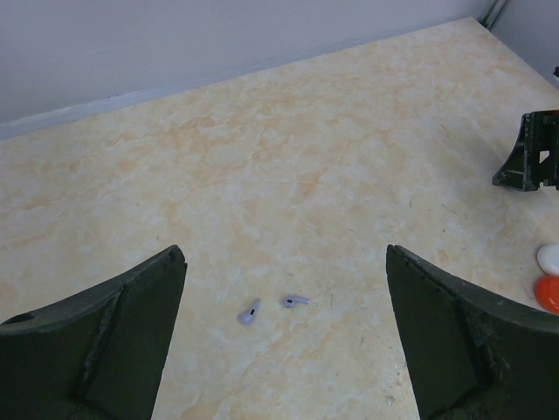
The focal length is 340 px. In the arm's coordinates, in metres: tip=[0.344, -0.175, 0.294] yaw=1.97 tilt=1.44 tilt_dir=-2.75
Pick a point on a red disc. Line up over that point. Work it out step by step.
Red disc: at (546, 289)
Where the gripper would land: (275, 359)
Offset right in the image ≈ 0.340 m
Offset up in the image ≈ 0.085 m
Image right, in the arm's axes = (cos(yaw), sin(yaw)) = (cos(1.97), sin(1.97)) = (-0.389, 0.921)
Image up, in the arm's axes = (-sin(yaw), cos(yaw)) = (-0.921, -0.389)
Move = offset right × image right + offset up × image up = 0.340 × (-0.389, 0.921) + 0.085 × (-0.921, -0.389) = (-0.211, 0.280) m
Target = tip + move = (0.344, -0.175) + (-0.211, 0.280) = (0.133, 0.105) m
Length of the move = √((-0.211)² + 0.280²) = 0.351 m
Already lined up (within 0.02 m)? 0.351 ≥ 0.02, so no
